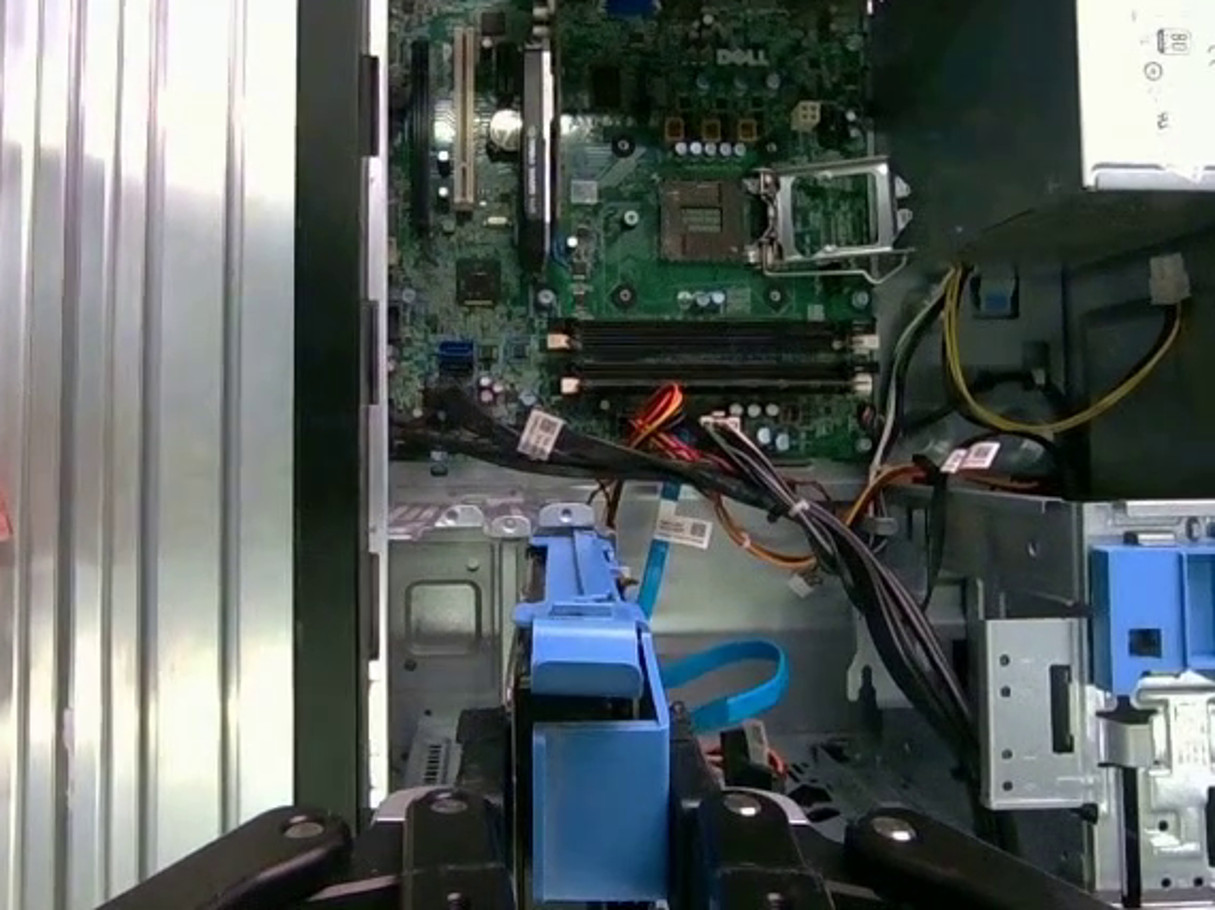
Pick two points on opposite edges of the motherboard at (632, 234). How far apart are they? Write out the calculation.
True size: about 19.8 cm
Edges: (631, 413), (634, 16)
Apparent size = sqrt((634 - 631)^2 + (413 - 16)^2) = 397 px
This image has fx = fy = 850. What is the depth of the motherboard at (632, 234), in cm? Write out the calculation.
Distance = focal length * true size / apparent size = 850 * 19.8 / 397 = 42.4 cm
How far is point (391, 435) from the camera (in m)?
0.39
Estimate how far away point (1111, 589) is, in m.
0.26
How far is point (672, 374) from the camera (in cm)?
40.4
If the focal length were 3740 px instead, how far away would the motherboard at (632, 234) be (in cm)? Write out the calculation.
Distance = focal length * true size / apparent size = 3740 * 19.8 / 397 = 186.5 cm
